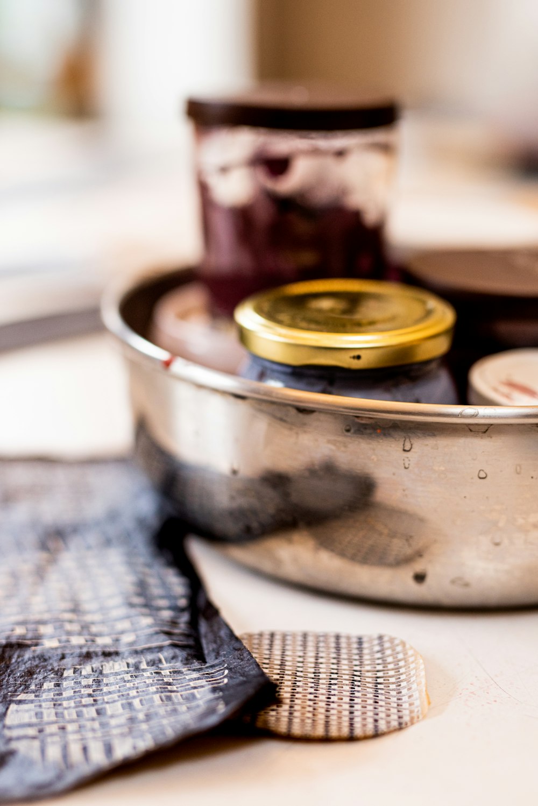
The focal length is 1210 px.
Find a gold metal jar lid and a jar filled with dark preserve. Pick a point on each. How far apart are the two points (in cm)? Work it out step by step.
Gold metal jar lid: pixel (345, 323), depth ≈ 40.3 cm
Jar filled with dark preserve: pixel (291, 187), depth ≈ 47.2 cm
Offset across the image ≈ 6.0 cm
Depth offset = 47.2 − 40.3 = 6.9 cm
Total distance = √(offset across the image² + depth offset²) = √(6.0² + 6.9²) = 9.1 cm
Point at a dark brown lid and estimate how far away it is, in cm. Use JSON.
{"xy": [295, 108], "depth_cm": 45.4}
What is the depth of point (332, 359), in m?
0.38
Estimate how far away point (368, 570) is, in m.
0.39
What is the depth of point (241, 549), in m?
0.41
